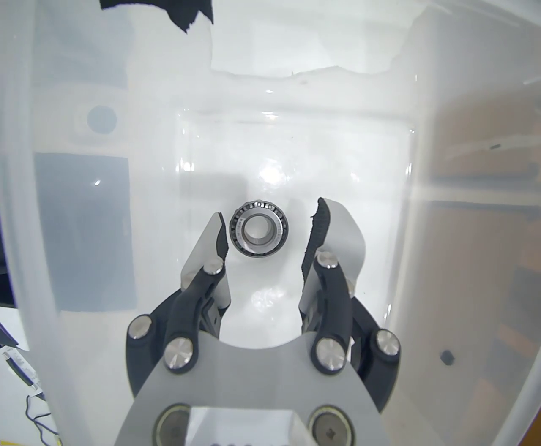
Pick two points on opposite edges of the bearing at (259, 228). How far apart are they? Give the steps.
Actual span ≈ 3.7 cm
Edge pixels: (259, 200), (259, 257)
Apparent span = 257 - 200 = 57 px
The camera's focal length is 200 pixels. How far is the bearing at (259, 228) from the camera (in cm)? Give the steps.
Depth = focal length · actual span / apparent span = 200 · 3.7 / 57 = 13.0 cm
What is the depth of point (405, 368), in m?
0.144
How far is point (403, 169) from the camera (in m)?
0.144
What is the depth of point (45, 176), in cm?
13.2
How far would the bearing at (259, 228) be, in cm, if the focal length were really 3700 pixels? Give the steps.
Depth = focal length · actual span / apparent span = 3700 · 3.7 / 57 = 240.2 cm
